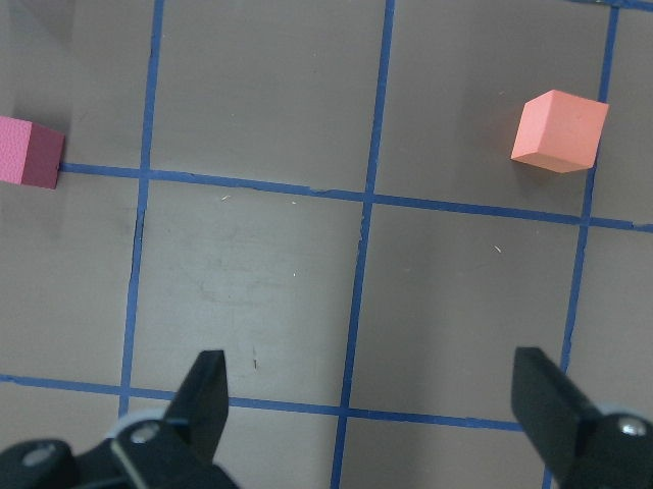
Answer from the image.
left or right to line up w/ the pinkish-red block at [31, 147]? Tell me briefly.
To grasp the pinkish-red block at [31, 147], the jaws have to slide left.
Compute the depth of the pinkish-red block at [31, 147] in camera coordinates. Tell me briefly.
Seen from the camera, the pinkish-red block at [31, 147] lies at a depth of 45cm.
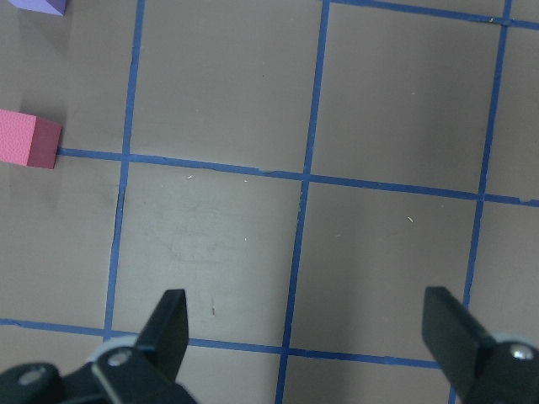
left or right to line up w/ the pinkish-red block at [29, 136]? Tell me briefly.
To grasp the pinkish-red block at [29, 136], the jaws have to slide left.
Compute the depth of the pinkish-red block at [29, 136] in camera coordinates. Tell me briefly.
Seen from the camera, the pinkish-red block at [29, 136] lies at a depth of 45cm.
